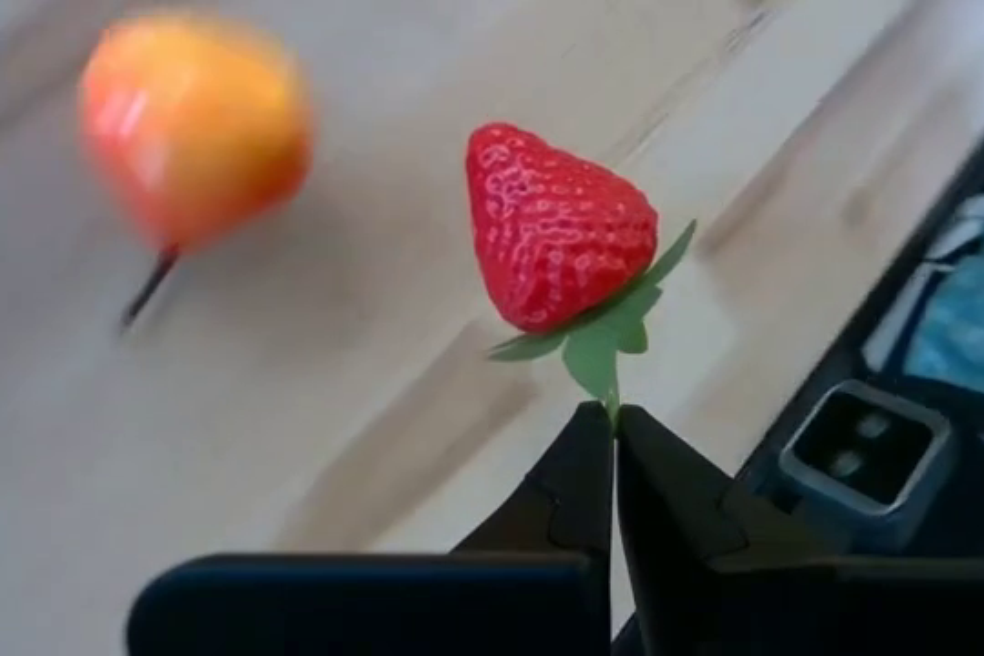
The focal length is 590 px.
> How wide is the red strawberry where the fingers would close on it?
About 0.030 m across.
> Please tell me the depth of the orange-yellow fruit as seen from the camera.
About 0.082 m.
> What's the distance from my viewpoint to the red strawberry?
Somewhere near 0.093 m.
